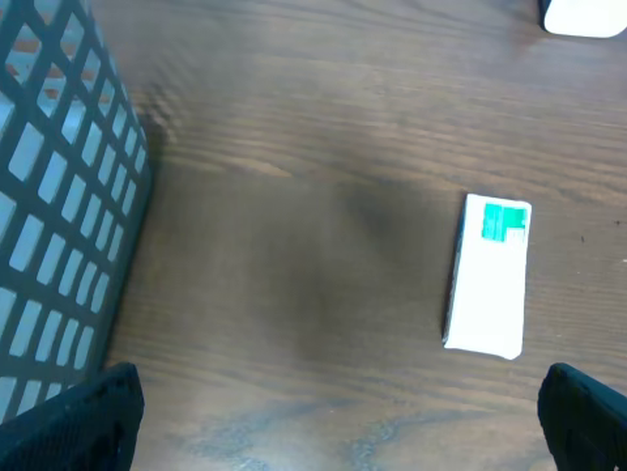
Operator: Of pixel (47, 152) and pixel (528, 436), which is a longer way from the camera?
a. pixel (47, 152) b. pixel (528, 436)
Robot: b. pixel (528, 436)
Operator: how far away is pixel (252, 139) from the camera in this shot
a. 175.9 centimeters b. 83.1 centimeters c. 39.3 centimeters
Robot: c. 39.3 centimeters
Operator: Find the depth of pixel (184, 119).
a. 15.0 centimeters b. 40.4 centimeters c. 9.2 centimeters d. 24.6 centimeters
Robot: b. 40.4 centimeters
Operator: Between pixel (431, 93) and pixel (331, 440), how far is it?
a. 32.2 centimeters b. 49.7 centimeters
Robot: a. 32.2 centimeters
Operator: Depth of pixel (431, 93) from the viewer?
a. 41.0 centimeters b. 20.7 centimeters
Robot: a. 41.0 centimeters
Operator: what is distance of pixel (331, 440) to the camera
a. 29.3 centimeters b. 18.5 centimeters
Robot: a. 29.3 centimeters
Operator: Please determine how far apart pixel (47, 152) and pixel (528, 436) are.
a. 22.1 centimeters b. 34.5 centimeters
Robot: b. 34.5 centimeters
